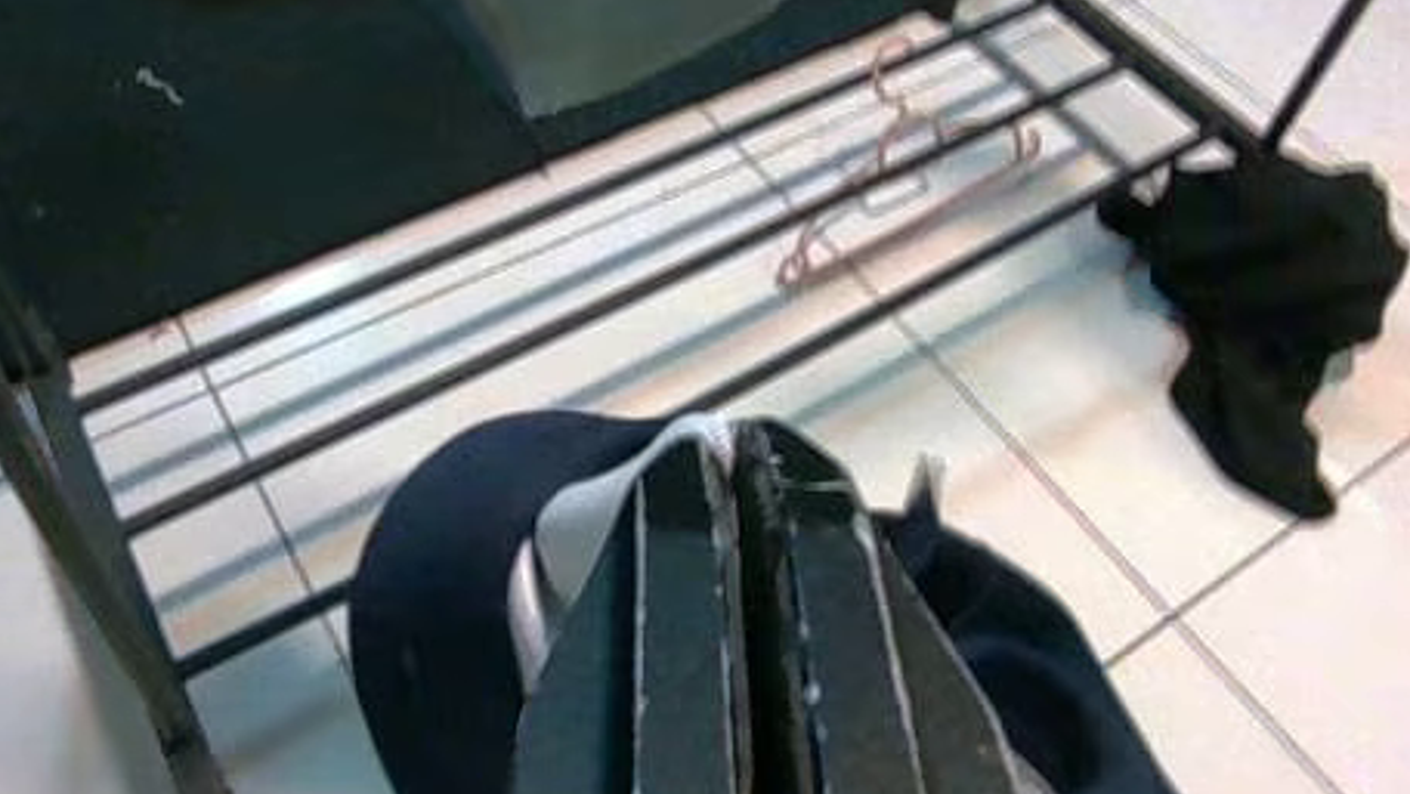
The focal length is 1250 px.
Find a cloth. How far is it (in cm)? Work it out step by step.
Pixel: (1272, 251)
Opposite edges: (1178, 371), (1396, 284)
Apparent span = sqrt((1396 - 1178)**2 + (371 - 284)**2) = 235 px
Real span ~ 20.1 cm
Distance = focal length * real span / apparent span = 1250 * 20.1 / 235 = 106.9 cm
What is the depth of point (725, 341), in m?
1.097
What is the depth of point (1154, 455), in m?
1.067
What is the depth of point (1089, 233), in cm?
121.9
